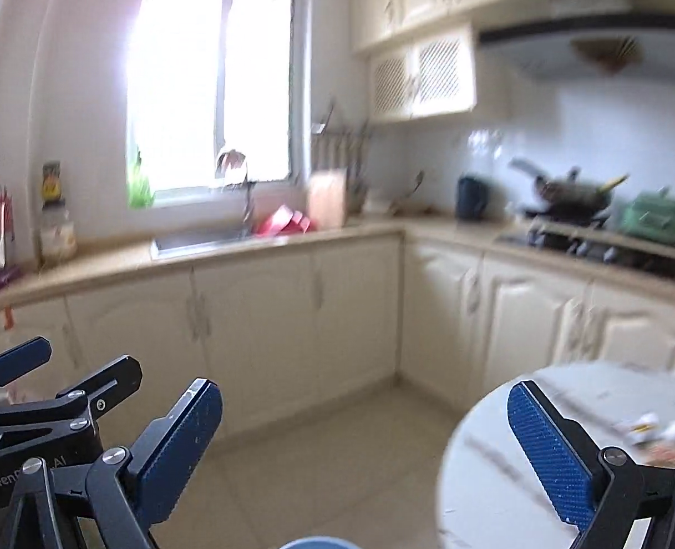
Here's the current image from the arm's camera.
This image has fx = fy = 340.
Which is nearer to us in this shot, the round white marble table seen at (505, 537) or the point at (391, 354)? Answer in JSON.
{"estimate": "round white marble table seen at (505, 537)"}
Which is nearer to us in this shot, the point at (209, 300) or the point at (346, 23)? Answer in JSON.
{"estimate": "point at (209, 300)"}
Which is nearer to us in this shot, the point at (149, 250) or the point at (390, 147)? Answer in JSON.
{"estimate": "point at (149, 250)"}
